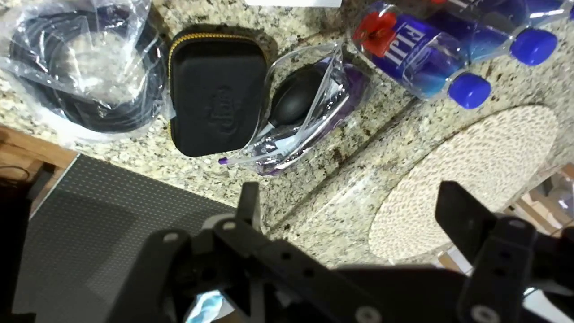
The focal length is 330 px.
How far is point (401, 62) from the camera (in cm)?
33.9
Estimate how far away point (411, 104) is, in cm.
42.8
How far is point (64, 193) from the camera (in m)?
1.45
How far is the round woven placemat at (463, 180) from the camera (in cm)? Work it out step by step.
Actual span ~ 35.7 cm
Opposite edges: (369, 245), (555, 118)
Apparent span = sqrt((555 - 369)**2 + (245 - 118)**2) = 225 px
Distance = focal length * actual span / apparent span = 330 * 35.7 / 225 = 52.4 cm
